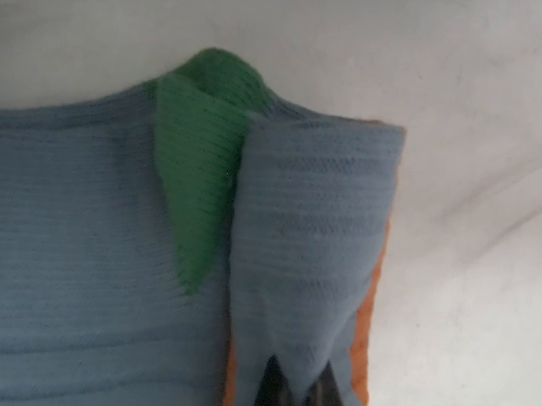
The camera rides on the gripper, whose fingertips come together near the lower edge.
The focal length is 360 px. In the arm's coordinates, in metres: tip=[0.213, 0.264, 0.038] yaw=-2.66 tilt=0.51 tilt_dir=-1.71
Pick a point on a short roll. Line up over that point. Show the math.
Short roll: at (311, 228)
Going straight down, the gripper lands at: (290, 376)
Error right in the image ~ 0.000 m
Error up in the image ~ 0.039 m
Image right, in the arm's axes = (cos(yaw), sin(yaw)) = (cos(-2.66), sin(-2.66)) = (-0.886, -0.463)
Image up, in the arm's axes = (-sin(yaw), cos(yaw)) = (0.463, -0.886)
Move = error right * image right + error up * image up = 0.000 * (-0.886, -0.463) + 0.039 * (0.463, -0.886) = (0.018, -0.035) m
New position = tip + move = (0.213, 0.264) + (0.018, -0.035) = (0.231, 0.229) m
Length of the move = sqrt(0.018**2 + (-0.035)**2) = 0.039 m
Lined up before the move (within 0.02 m)? 0.039 >= 0.02, so no
